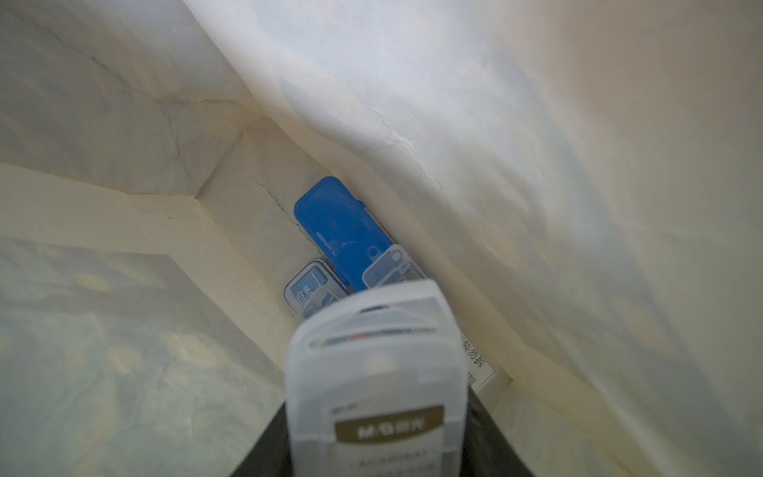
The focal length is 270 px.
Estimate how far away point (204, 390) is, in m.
0.112
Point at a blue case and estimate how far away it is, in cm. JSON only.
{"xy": [330, 212], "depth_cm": 22.9}
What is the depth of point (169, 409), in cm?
9.6
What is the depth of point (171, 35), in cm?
14.4
